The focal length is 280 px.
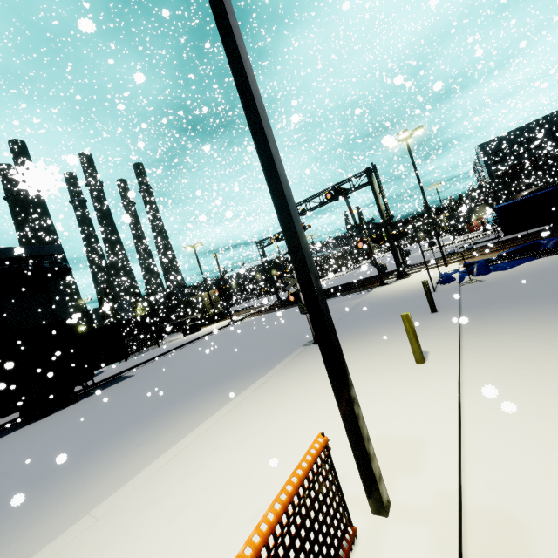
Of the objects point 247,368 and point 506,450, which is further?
point 247,368

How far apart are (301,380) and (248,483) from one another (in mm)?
3523

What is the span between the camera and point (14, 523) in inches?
219

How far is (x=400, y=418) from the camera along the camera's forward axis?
4523mm

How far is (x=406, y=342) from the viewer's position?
7.85 metres

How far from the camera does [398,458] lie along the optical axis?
12.2 feet

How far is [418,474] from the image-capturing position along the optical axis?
11.0 feet

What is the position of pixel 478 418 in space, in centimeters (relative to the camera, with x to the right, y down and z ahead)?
(300, 211, 420)

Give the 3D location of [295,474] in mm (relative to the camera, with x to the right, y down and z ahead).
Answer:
(142, 1724, 2457)

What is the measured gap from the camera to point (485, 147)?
4944 centimetres

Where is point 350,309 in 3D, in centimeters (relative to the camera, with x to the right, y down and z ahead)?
(389, 168, 1510)

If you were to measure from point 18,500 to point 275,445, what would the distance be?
3.54m

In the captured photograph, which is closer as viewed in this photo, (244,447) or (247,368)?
(244,447)

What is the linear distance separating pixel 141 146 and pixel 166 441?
7.26 meters

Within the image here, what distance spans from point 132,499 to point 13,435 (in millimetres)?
12718

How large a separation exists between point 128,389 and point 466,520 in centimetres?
1550

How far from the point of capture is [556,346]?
5.52 metres

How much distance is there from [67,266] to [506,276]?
1113 inches

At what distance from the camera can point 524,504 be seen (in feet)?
9.21

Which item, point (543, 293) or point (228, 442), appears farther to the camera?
point (543, 293)

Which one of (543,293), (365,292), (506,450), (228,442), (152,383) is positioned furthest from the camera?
(365,292)

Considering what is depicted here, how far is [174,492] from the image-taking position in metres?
4.51

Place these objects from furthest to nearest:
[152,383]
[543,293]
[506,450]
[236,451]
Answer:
[152,383] > [543,293] > [236,451] > [506,450]
